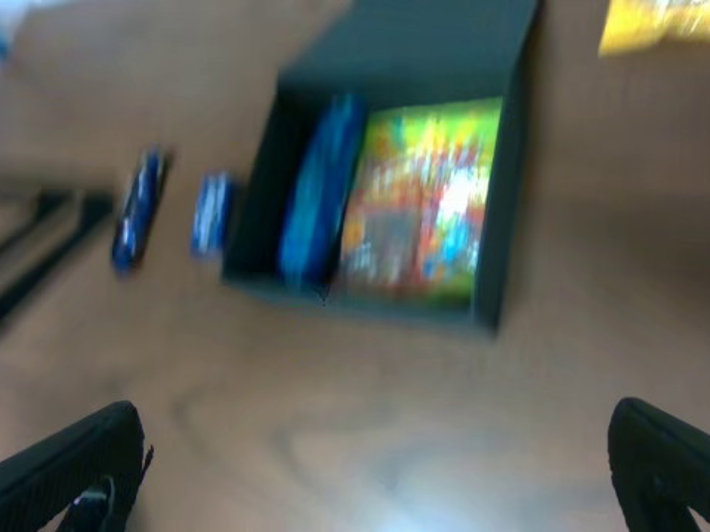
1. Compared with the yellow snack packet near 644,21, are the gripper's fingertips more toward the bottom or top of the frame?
Bottom.
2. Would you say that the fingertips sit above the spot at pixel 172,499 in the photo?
Yes.
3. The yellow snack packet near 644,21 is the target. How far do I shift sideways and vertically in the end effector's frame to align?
21.0cm to the right, 8.9cm up.
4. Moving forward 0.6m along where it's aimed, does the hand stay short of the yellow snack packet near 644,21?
No.
